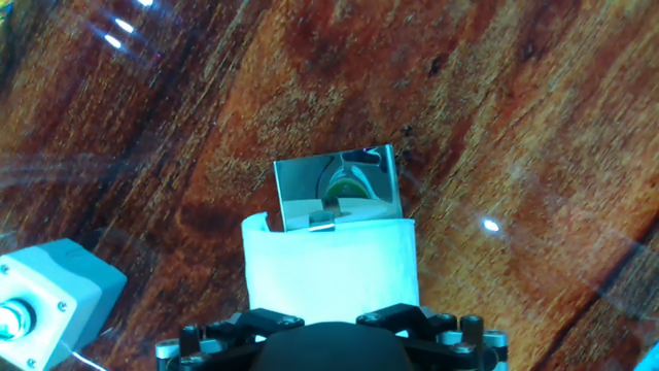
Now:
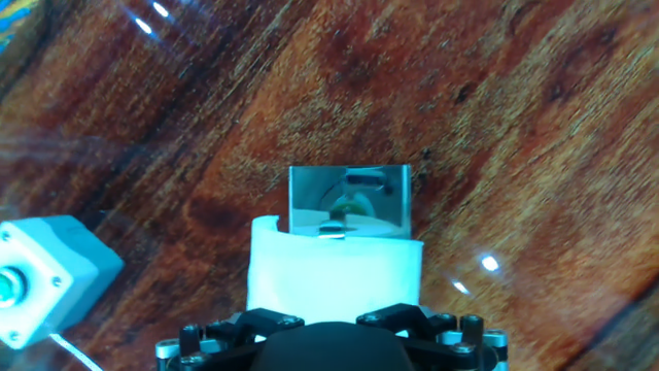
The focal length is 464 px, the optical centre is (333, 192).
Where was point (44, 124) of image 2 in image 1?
[25, 151]
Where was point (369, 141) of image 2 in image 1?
[348, 126]
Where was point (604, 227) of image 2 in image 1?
[595, 179]
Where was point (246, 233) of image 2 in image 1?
[239, 235]
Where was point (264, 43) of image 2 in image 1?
[229, 41]
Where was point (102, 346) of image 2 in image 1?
[121, 360]
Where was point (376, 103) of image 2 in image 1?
[350, 86]
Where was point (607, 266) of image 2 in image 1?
[600, 217]
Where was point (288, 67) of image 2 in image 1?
[257, 62]
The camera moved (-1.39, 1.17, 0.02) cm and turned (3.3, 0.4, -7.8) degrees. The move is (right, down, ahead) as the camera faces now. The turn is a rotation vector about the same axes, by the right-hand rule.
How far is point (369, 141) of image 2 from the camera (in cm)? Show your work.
Same point in image 1: (348, 126)
Lens distortion: small
Without the rotation = (348, 126) rotated by (-3.3, -0.4, 7.8) degrees = (352, 155)
Shift in x = 352 - 369 = -17 px
Pixels from centre = 352 - 333 = 19 px
Depth = (focal length * move right - pixels from centre * move ahead) / shift = (464 * (-1.39) - 19 * 0.02) / (-17) = (-644.96 - 0.38) / (-17) = -645.34 / (-17) = 38.0 cm
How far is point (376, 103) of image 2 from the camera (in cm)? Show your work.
Same point in image 1: (350, 86)
Lens distortion: small
Without the rotation = (350, 86) rotated by (-3.3, -0.4, 7.8) degrees = (359, 117)
Shift in x = 359 - 376 = -17 px
Pixels from centre = 359 - 333 = 26 px
Depth = (focal length * move right - pixels from centre * move ahead) / shift = (464 * (-1.39) - 26 * 0.02) / (-17) = (-644.96 - 0.52) / (-17) = -645.48 / (-17) = 38.0 cm
